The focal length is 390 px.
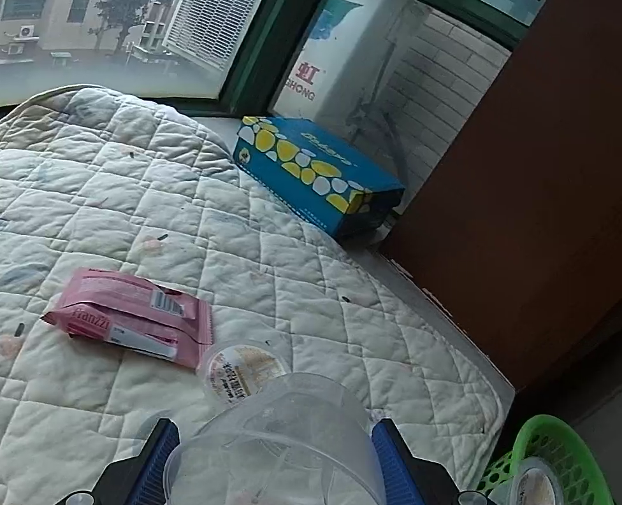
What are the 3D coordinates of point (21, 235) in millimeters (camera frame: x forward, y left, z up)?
(302, 272, 29)

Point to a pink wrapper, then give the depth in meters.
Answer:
[130,317], 0.268 meters

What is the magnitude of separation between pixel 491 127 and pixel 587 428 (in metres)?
0.61

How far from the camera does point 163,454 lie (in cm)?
8.9

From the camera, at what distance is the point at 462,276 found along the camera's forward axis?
0.52 m

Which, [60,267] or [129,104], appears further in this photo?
[129,104]

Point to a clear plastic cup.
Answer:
[280, 486]

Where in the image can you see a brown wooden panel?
[592, 148]

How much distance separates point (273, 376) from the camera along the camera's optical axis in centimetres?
27.3

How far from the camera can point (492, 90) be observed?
0.44 m

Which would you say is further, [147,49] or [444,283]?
[147,49]

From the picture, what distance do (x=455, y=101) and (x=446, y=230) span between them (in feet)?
2.59

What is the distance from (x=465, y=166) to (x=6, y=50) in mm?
667

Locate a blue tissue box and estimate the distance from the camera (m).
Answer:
[318,174], 0.512 m

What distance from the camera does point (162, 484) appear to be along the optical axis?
0.274 ft

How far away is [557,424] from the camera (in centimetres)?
36.3

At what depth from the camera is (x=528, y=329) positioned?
1.524 feet

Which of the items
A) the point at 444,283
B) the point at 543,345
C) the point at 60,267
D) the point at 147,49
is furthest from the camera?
the point at 147,49

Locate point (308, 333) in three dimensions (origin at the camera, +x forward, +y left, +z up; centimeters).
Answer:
(37.5, 0.2, -7.8)

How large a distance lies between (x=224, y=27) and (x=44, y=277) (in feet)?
2.03

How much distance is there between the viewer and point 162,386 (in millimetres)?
259
